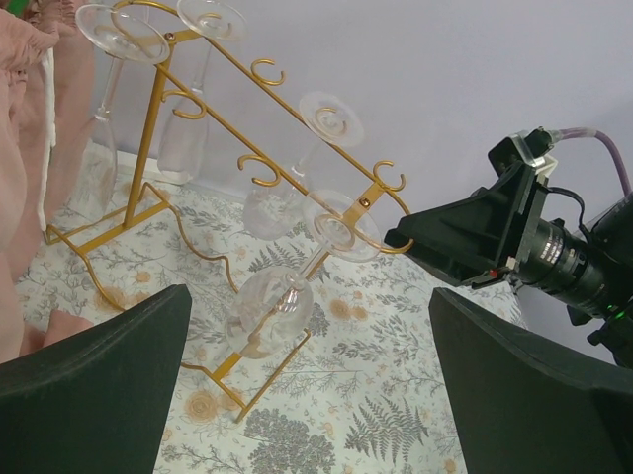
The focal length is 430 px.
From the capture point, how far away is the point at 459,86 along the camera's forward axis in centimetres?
65.8

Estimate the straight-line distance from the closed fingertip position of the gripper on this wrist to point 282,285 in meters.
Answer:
0.225

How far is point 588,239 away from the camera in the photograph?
357 millimetres

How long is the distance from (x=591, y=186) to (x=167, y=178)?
2.698 ft

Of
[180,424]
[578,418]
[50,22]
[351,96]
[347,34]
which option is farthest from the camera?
[351,96]

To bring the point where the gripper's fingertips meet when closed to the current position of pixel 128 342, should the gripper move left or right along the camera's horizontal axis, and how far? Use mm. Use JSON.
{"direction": "left", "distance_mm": 43}

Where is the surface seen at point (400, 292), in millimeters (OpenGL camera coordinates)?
(162, -109, -825)

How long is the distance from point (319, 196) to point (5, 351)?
21.8cm

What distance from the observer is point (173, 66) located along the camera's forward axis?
59.5cm

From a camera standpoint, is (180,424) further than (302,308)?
Yes

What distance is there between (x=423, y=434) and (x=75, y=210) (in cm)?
61.1

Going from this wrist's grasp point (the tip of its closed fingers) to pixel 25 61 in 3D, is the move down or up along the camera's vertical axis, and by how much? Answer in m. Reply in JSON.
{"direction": "up", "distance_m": 0.121}

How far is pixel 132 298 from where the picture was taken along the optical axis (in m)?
0.564

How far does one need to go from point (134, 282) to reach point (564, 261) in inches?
20.11

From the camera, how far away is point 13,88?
24.3 cm

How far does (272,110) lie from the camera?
661 millimetres

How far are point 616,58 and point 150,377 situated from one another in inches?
31.50

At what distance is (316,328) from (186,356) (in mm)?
210

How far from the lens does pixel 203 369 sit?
21.51 inches

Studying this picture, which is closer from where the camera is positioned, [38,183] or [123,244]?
[38,183]

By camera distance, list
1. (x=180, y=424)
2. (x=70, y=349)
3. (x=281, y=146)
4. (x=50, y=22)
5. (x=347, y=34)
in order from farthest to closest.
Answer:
(x=281, y=146), (x=347, y=34), (x=180, y=424), (x=50, y=22), (x=70, y=349)

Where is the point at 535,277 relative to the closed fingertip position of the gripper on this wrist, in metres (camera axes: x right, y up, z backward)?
(0.188, -0.015, -0.210)

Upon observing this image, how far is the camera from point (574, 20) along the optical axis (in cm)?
59.6

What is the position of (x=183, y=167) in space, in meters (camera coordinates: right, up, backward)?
(-0.227, 0.119, -0.727)

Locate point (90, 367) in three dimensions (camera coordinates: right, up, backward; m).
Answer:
(-0.045, -0.026, -0.084)

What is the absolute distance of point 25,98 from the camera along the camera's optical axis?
0.302m

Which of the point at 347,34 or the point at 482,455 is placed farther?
the point at 347,34
